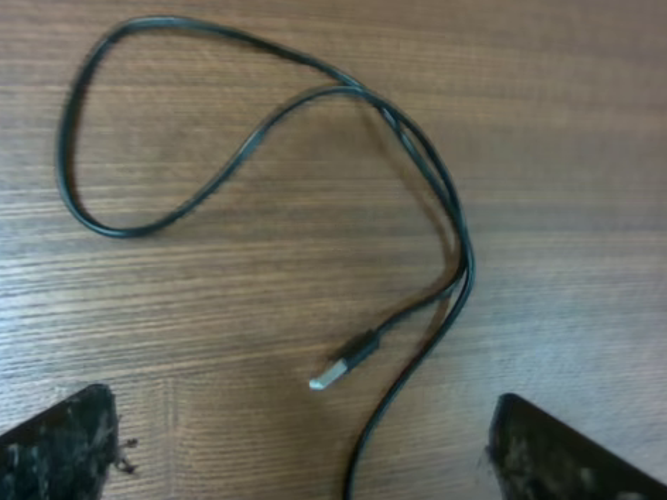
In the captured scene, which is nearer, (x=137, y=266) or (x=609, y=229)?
(x=137, y=266)

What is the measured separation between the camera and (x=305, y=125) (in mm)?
198

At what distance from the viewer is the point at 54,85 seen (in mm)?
172

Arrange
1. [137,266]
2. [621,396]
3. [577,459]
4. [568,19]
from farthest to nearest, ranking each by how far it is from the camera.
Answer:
[568,19] > [621,396] > [137,266] > [577,459]

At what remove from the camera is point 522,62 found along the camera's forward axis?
235 mm

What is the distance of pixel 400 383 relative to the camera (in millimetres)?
192

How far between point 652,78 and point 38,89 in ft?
0.994

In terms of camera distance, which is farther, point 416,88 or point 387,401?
point 416,88

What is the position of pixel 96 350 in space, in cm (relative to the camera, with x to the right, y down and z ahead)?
(-8.7, 3.7, 16.3)

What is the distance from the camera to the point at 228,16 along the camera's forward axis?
0.641 ft

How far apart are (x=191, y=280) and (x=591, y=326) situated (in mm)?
186

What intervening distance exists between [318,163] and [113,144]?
8.3 cm

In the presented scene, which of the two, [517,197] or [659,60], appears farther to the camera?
[659,60]

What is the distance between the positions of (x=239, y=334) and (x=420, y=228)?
0.091m

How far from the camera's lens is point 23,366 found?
0.155 meters

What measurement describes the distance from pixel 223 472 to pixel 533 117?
0.214 meters

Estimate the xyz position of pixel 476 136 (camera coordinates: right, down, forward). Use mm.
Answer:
(68, -54, 221)

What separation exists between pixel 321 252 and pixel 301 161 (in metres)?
0.040

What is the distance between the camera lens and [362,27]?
0.698 feet

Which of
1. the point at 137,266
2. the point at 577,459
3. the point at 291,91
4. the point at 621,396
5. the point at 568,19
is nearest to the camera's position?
the point at 577,459

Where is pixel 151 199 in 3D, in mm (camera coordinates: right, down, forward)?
(-71, -20, 176)

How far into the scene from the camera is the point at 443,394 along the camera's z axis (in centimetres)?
19.8

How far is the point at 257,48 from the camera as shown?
197 millimetres
